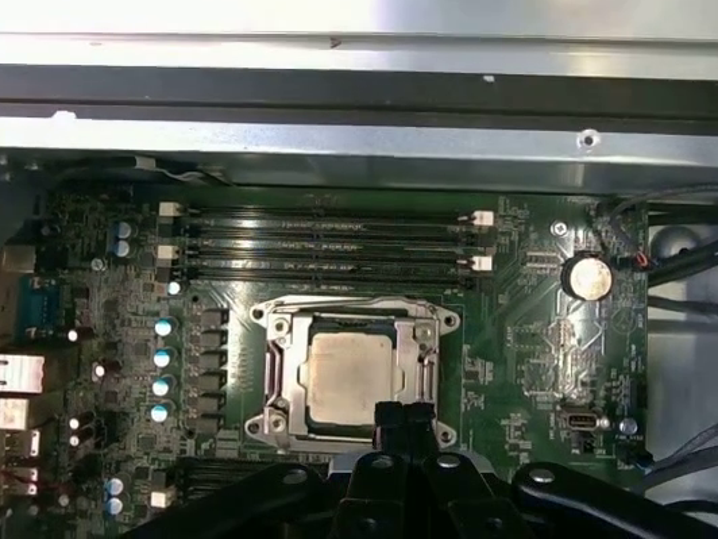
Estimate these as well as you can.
The real width of the round coin battery @ (x=587, y=277) is roughly 24 mm.
